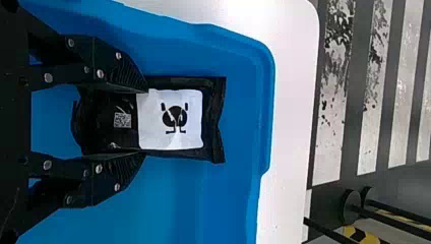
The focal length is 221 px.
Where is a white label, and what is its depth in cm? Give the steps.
Position in the image: (194, 96)
Opposite edges: (138, 119), (202, 119)
Apparent size = 202 - 138 = 64 px
Physical size ≈ 6.0 cm
Depth = focal length · physical size / apparent size = 221 · 6.0 / 64 = 20.7 cm
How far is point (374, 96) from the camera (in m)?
2.16
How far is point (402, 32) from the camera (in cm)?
240.6
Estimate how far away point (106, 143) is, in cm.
18.6
